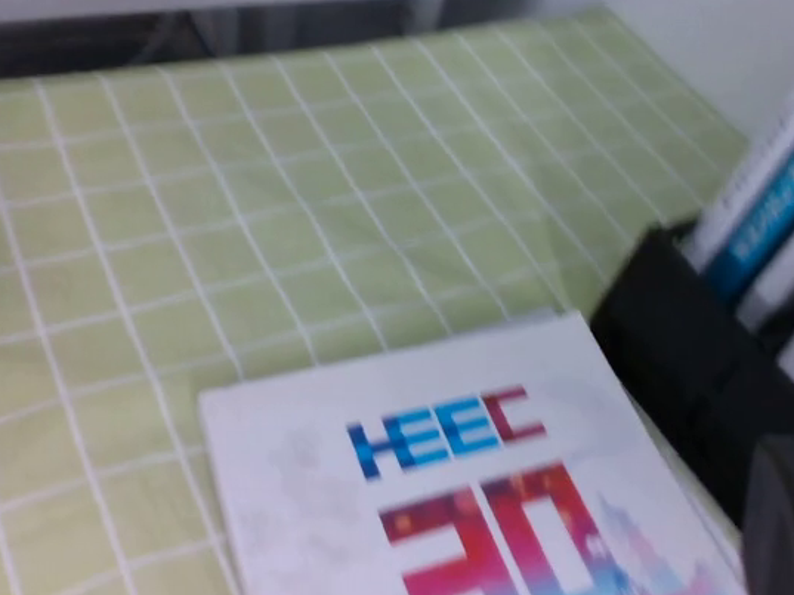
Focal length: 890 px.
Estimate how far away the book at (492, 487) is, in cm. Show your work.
Actual size ~ 21.5 cm
Edge pixels: (231, 541), (658, 453)
Size in the image = sqrt((658 - 231)**2 + (541 - 453)**2) = 436 px
Distance = focal length * actual size / size in the image = 890 * 21.5 / 436 = 43.9 cm
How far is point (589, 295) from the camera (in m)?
0.550
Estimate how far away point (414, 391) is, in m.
0.458
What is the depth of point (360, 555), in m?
0.392
